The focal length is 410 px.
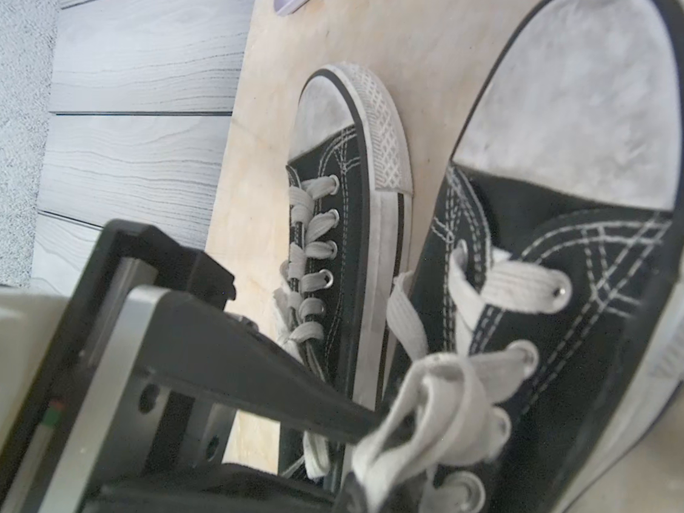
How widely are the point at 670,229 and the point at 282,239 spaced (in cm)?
29.9

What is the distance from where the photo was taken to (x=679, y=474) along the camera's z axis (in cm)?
9.3

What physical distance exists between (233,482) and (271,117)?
352mm

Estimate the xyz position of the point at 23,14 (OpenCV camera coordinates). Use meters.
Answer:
(-0.389, -0.281, 0.526)

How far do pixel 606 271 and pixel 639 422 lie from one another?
0.04 m

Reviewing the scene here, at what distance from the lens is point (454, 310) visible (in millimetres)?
109

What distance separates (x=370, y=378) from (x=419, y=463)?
10.7cm

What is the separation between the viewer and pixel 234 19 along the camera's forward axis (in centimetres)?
59.7

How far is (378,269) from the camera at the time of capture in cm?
18.6

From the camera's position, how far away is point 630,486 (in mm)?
101

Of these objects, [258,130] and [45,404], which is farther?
[258,130]

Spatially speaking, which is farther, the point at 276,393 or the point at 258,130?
the point at 258,130

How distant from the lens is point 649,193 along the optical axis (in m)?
0.07

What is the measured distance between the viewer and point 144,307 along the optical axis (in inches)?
3.98

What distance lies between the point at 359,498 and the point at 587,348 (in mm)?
54

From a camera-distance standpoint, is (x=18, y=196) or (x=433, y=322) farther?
(x=18, y=196)

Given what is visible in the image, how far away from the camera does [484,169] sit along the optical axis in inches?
4.15

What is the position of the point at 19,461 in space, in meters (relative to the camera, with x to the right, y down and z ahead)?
(-0.070, 0.042, 0.098)

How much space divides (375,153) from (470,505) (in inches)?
5.54

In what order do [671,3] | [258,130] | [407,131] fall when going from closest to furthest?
[671,3]
[407,131]
[258,130]

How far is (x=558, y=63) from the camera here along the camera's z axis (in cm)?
9.0

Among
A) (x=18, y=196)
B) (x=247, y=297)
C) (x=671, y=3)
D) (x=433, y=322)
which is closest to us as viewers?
(x=671, y=3)

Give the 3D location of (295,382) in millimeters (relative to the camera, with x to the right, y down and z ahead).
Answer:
(-11, 29, 103)
